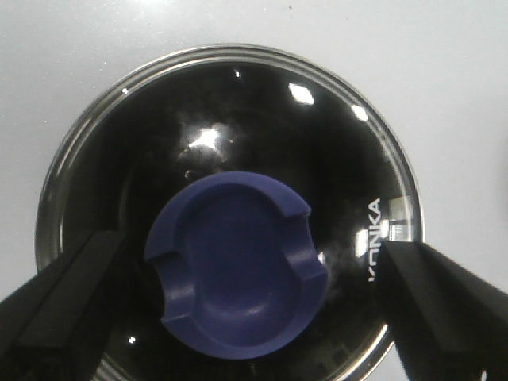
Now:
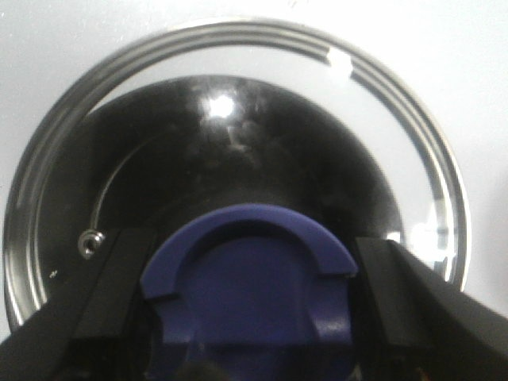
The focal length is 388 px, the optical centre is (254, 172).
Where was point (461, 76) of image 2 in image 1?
[457, 31]
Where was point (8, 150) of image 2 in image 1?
[38, 156]
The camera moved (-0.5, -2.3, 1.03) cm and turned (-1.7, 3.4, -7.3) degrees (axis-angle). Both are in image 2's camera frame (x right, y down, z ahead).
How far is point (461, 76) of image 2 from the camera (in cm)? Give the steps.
In image 1: (457, 31)
Lens distortion: small
With the camera's turn undone = (457, 31) rotated by (1.7, -3.4, 7.3) degrees = (447, 47)
Parallax in y = 47 - 76 = -29 px
Pixels from centre = 47 - 172 = -125 px
Depth = (focal length * move down - pixels from centre * move ahead) / parallax = (388 * (-2.3) - (-125) * 1.03) / (-29) = (-892.4 - (-128.75)) / (-29) = -763.65 / (-29) = 26.3 cm
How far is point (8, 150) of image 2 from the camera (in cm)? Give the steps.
In image 1: (38, 156)
Lens distortion: small
With the camera's turn undone = (38, 156) rotated by (1.7, -3.4, 7.3) degrees = (11, 114)
Parallax in y = 114 - 150 = -36 px
Pixels from centre = 114 - 172 = -58 px
Depth = (focal length * move down - pixels from centre * move ahead) / parallax = (388 * (-2.3) - (-58) * 1.03) / (-36) = (-892.4 - (-59.74)) / (-36) = -832.66 / (-36) = 23.1 cm
